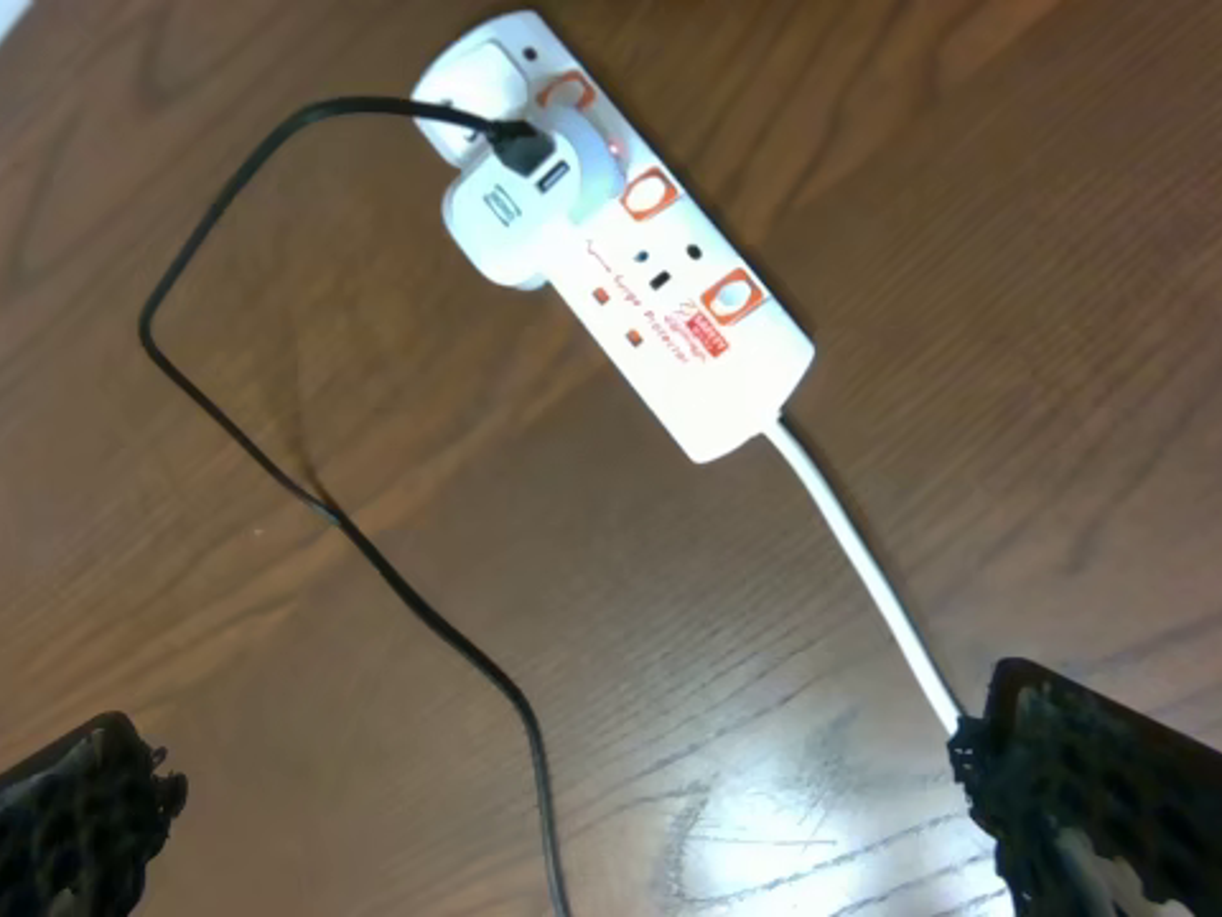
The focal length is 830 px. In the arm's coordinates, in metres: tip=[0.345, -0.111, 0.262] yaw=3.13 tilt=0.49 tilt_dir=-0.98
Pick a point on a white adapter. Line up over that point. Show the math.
White adapter: at (596, 227)
Going straight down, the gripper lands at: (721, 522)
Gap right in the picture ≈ -0.048 m
Gap up in the picture ≈ 0.120 m
Picture right, in the arm's axes = (cos(yaw), sin(yaw)) = (cos(3.13), sin(3.13)) = (-1.000, 0.012)
Picture up, in the arm's axes = (-sin(yaw), cos(yaw)) = (-0.012, -1.000)
Move = gap right × picture right + gap up × picture up = -0.048 × (-1.000, 0.012) + 0.120 × (-0.012, -1.000) = (0.047, -0.121) m
Target = tip + move = (0.345, -0.111) + (0.047, -0.121) = (0.392, -0.232) m
Length of the move = √(0.047² + (-0.121)²) = 0.130 m
Lined up before moving (within 0.02 m)? 0.130 ≥ 0.02, so no
